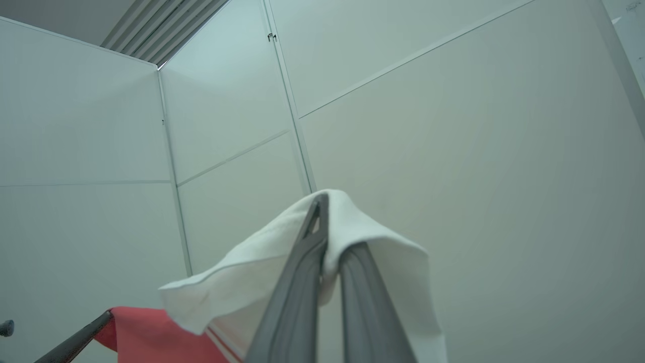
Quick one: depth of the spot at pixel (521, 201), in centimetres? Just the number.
45.1

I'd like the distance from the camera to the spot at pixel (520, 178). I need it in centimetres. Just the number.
45.2

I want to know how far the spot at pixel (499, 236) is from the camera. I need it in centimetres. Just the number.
47.0

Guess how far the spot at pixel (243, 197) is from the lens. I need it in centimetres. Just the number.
80.4

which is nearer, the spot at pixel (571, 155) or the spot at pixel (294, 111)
spot at pixel (571, 155)

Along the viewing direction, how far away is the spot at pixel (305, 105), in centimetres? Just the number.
68.0

